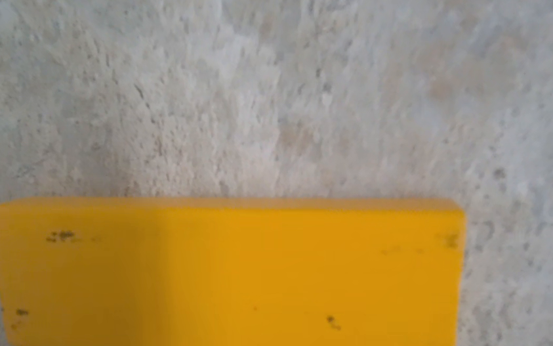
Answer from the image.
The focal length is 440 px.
From the viewpoint of this photo, the amber block at pixel (231, 287) is 0.074 metres away.
Judging by eye, the point at (286, 210) is 0.073 metres from the camera.
The image puts the point at (134, 23) at a depth of 0.090 metres.
The distance from the camera to the point at (365, 189) is 0.085 metres.
Measured from the camera, the point at (546, 57) is 0.079 metres away.
The distance of the amber block at pixel (231, 287) from the point at (398, 60) is about 0.047 metres.
